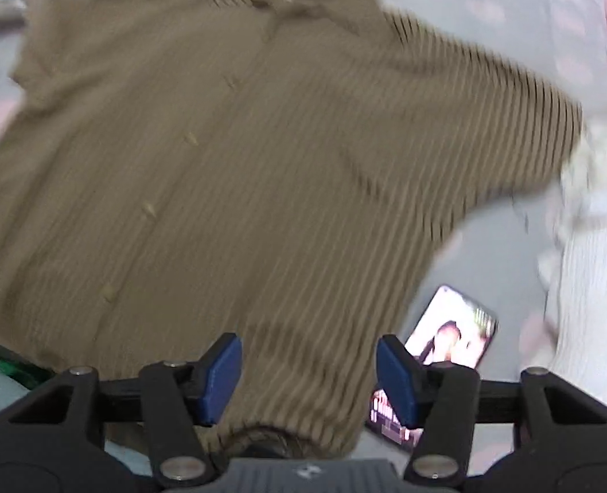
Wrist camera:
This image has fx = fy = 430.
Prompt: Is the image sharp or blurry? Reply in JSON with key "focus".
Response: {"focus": "blurry"}

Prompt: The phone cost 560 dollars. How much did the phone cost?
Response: The phone cost 560 dollars.

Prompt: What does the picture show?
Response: A brown striped button-up shirt lies spread on a light patterned surface beside a phone with its screen on, with a gripper's jaws in the foreground.

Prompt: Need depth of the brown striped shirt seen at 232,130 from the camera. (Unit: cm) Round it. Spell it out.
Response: forty-nine centimetres

